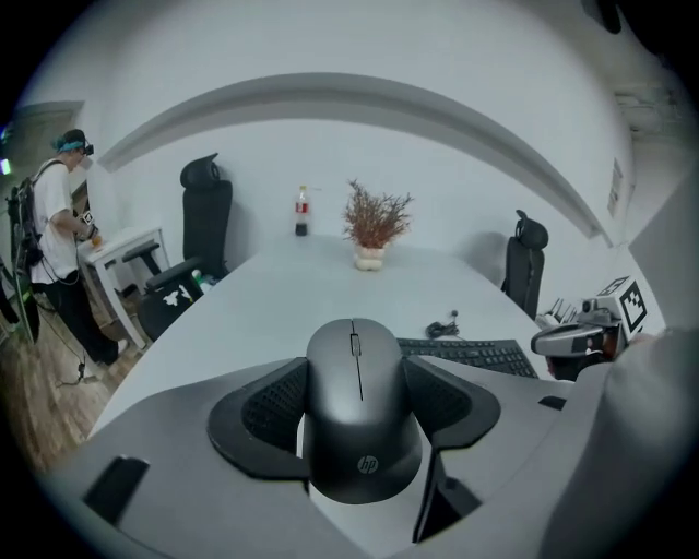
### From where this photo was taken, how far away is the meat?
I can't find the meat in this picture.

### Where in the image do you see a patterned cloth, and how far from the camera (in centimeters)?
I'd need a view that shows the patterned cloth, and this one doesn't.

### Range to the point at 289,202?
Roughly 77 cm.

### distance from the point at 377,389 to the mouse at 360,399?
About 1 cm, straight-line.

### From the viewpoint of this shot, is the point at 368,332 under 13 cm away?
yes

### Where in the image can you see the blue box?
I can't spot any blue box.

